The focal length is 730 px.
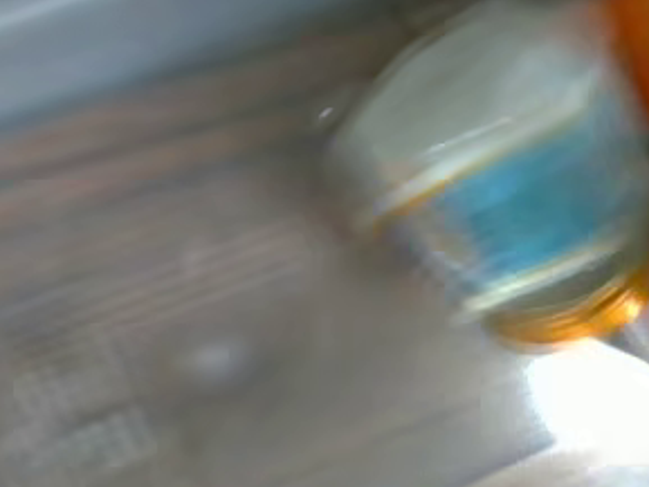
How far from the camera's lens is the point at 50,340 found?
0.146 meters

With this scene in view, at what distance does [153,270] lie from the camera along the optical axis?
0.492 ft

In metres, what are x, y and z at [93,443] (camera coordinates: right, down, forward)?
(-0.049, 0.042, 0.150)

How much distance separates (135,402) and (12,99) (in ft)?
0.215

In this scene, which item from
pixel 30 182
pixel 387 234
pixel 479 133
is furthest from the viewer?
pixel 387 234

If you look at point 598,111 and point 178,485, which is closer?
point 598,111

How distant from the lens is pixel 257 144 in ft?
0.502

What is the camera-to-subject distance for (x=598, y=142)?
4.93 inches

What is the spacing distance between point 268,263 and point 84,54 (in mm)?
55

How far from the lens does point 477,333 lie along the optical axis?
0.171 m

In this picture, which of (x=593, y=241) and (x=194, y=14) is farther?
(x=194, y=14)

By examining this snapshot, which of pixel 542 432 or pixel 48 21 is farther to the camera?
pixel 542 432

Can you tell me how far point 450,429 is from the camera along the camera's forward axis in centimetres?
17.2

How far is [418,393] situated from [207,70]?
3.36 inches

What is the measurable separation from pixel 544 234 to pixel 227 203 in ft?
0.210

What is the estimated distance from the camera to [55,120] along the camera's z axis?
143 mm

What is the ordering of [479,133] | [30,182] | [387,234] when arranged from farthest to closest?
[387,234], [30,182], [479,133]

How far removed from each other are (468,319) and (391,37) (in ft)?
0.214

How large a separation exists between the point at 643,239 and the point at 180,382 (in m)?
0.095

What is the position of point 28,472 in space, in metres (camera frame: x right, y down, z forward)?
(-0.062, 0.048, 0.147)

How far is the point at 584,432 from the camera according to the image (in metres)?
0.181

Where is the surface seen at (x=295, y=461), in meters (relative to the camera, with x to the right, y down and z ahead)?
(-0.007, 0.050, 0.163)

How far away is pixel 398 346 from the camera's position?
0.166 metres
